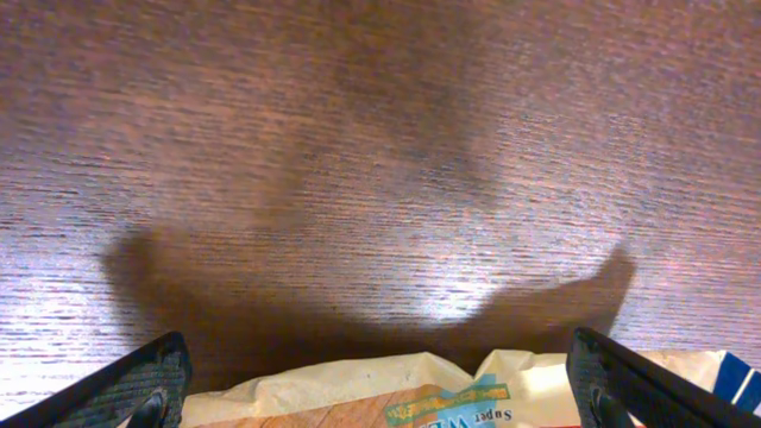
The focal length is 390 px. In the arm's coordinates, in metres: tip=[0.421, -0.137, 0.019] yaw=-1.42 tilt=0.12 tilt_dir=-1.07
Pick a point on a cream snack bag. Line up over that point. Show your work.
Cream snack bag: pixel (392, 398)
Going straight down, the gripper lands at: (369, 288)
Gap right in the picture: about 0.006 m
Gap up in the picture: about -0.029 m
Picture right, in the arm's axes = (cos(yaw), sin(yaw)) = (cos(-1.42), sin(-1.42)) = (0.150, -0.989)
Picture up, in the arm's axes = (-sin(yaw), cos(yaw)) = (0.989, 0.150)
Move = gap right * picture right + gap up * picture up = 0.006 * (0.150, -0.989) + (-0.029) * (0.989, 0.150) = (-0.028, -0.010) m
Target = tip + move = (0.421, -0.137) + (-0.028, -0.010) = (0.393, -0.147) m
Length of the move = sqrt((-0.028)^2 + (-0.010)^2) = 0.030 m
Lined up before the move (within 0.02 m)? 0.030 >= 0.02, so no
